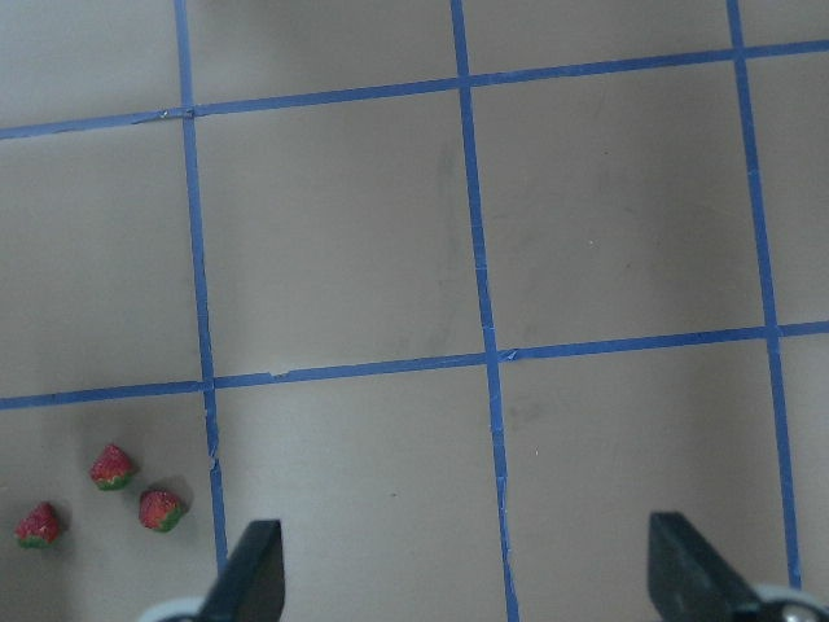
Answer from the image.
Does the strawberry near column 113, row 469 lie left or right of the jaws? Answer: It's left for the strawberry near column 113, row 469.
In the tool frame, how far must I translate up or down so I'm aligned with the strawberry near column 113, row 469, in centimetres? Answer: It's 10.4 centimetres down in the gripper's frame.
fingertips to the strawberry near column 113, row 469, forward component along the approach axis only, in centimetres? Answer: Still 31.7 centimetres.
